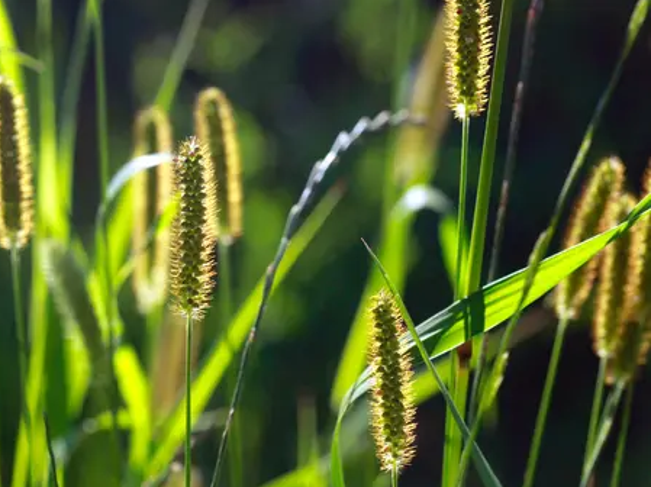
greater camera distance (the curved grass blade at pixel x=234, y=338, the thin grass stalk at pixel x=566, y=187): curved grass blade
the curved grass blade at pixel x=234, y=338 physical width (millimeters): 7
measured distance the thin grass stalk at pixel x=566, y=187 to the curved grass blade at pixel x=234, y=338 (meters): 0.166
